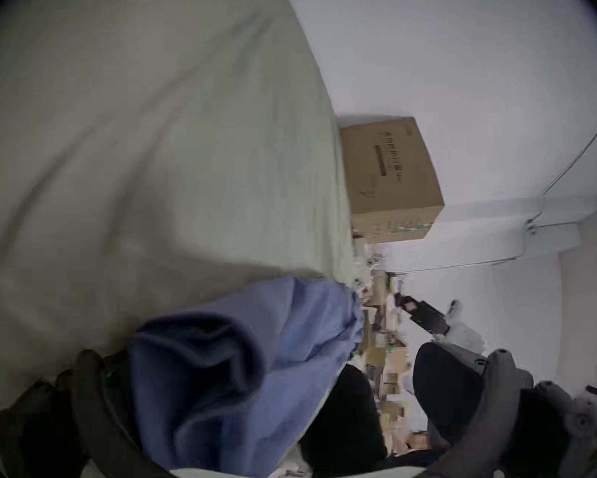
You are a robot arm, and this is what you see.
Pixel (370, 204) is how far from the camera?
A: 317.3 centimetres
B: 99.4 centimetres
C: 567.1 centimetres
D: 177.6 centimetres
B
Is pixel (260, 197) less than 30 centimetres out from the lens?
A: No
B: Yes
B
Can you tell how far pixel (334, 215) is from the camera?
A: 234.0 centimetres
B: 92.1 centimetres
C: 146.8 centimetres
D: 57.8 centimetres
D
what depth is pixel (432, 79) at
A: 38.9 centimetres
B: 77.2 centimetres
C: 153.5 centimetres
B
